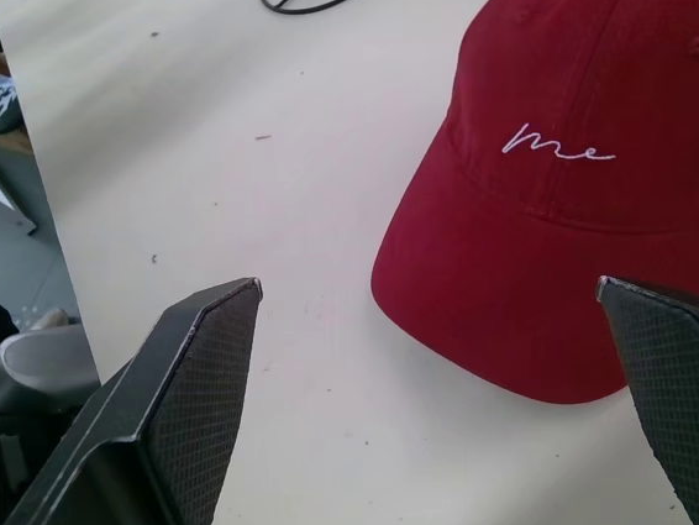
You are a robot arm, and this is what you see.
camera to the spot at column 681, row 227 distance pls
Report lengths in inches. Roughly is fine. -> 7 inches
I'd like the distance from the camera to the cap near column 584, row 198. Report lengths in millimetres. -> 183 millimetres
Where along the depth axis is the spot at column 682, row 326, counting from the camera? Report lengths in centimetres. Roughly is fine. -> 8 centimetres
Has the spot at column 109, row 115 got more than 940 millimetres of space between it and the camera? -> no
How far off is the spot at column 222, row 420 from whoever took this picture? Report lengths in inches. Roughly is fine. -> 3 inches
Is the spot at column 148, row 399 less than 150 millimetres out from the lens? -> yes
